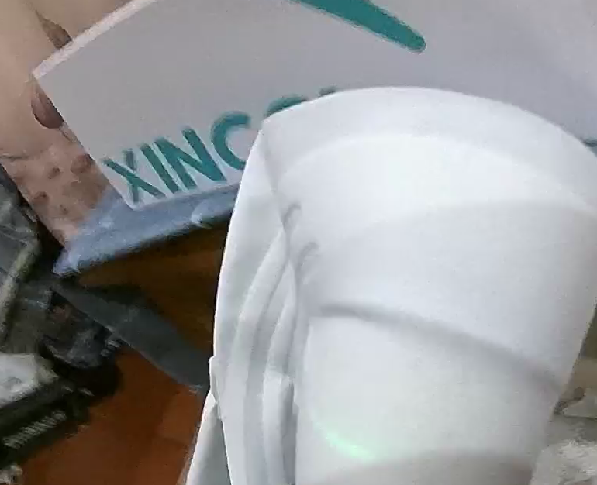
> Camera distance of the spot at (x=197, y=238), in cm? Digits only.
26.5
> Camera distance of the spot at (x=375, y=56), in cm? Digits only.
19.3
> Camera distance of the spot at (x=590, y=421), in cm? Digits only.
28.6
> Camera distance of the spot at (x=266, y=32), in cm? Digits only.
20.5
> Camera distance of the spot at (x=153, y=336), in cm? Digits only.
44.7
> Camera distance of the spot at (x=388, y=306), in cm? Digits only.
6.0
